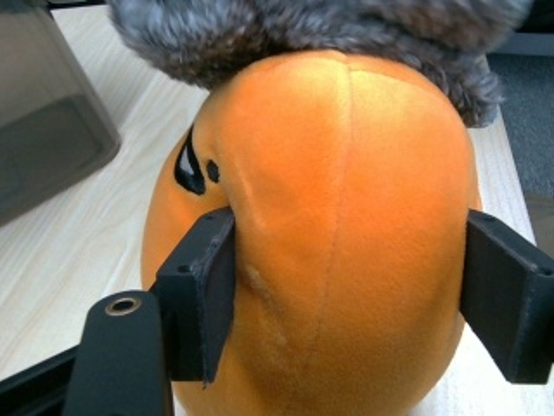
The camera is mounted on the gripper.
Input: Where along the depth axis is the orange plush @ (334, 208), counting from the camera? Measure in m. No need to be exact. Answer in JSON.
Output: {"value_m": 0.07}
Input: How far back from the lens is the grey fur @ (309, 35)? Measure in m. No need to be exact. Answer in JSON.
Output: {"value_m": 0.08}
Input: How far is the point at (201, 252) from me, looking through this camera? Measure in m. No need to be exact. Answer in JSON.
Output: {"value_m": 0.07}
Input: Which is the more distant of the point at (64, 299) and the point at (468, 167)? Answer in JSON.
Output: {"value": "point at (64, 299)"}
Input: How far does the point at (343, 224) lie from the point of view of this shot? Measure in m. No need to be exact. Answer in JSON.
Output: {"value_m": 0.07}
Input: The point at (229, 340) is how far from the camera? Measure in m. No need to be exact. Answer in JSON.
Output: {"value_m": 0.09}
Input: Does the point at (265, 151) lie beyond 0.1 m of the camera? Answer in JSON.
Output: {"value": false}
